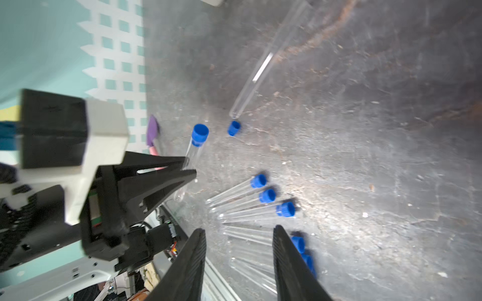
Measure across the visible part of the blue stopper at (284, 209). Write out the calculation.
True size ≈ 2.1 cm
Opposite edges: (276, 210), (294, 209)
Apparent size = √((294 - 276)² + (210 - 209)²) = 18 px
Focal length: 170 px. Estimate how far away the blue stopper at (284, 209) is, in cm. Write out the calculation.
Distance = focal length × true size / apparent size = 170 × 2.1 / 18 = 19.8 cm
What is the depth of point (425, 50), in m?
0.116
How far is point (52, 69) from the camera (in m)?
0.475
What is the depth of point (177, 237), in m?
0.467
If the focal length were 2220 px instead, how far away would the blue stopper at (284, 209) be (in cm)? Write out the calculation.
Distance = focal length × true size / apparent size = 2220 × 2.1 / 18 = 259.0 cm
